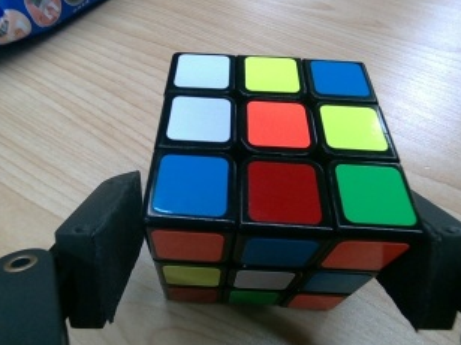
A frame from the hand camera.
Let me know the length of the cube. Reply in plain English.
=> Taking its longest dimension, the cube measures about 7.3 centimeters.
